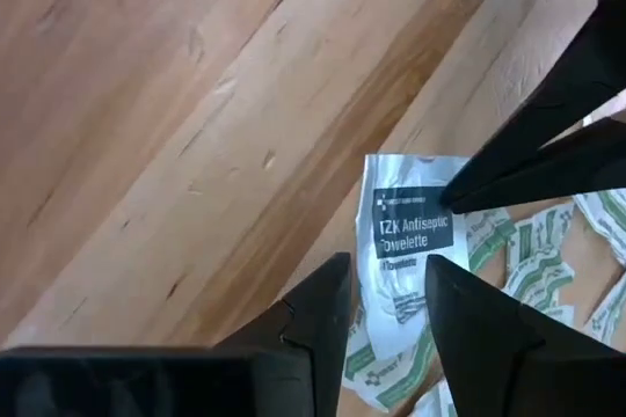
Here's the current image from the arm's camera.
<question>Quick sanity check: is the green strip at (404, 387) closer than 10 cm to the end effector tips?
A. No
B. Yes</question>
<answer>B</answer>
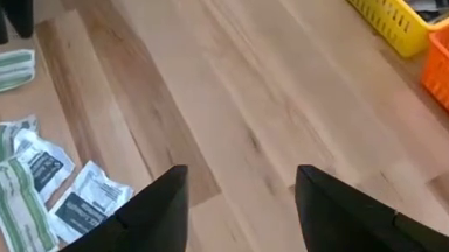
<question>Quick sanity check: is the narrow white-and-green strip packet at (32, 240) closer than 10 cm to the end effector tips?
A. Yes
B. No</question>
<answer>B</answer>
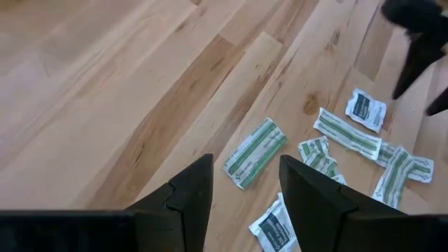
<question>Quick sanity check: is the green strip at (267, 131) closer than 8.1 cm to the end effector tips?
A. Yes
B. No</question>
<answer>B</answer>
